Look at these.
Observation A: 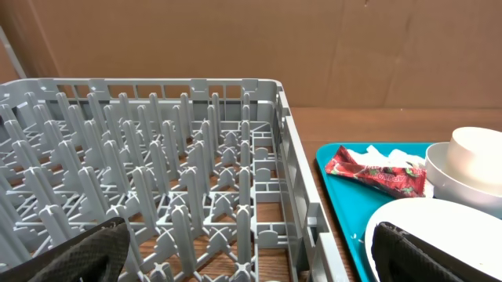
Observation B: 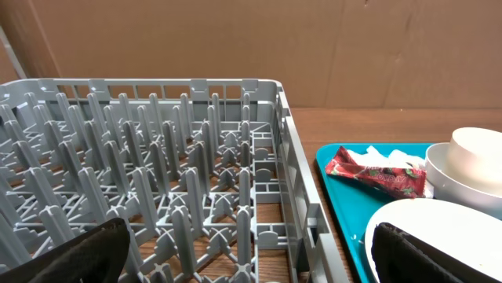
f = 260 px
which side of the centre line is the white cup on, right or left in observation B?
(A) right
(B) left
A
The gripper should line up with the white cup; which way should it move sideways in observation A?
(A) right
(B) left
A
